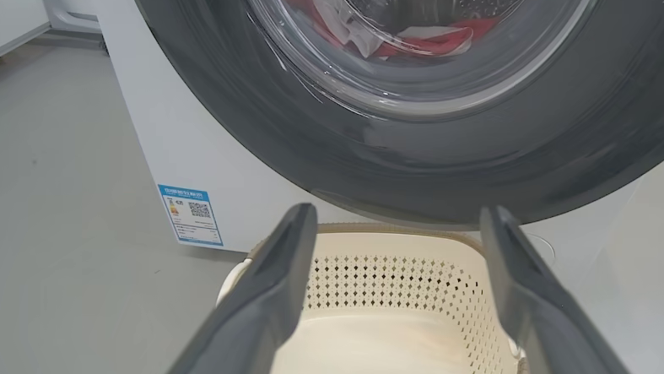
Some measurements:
What distance is pixel x=371, y=209 from the camera at? 33.8 cm
How far from the camera would you say pixel x=342, y=199 is? 33.8 cm
depth from camera for pixel x=351, y=58 35.3 cm
Tell me the distance between pixel x=101, y=288 and pixel x=351, y=58. 39.5 cm
Say the depth of pixel x=101, y=288. 51.8 cm
What depth does the camera see pixel x=227, y=24 at? 31.5 cm
So which is further, pixel x=156, y=232 or pixel x=418, y=11? Pixel x=156, y=232
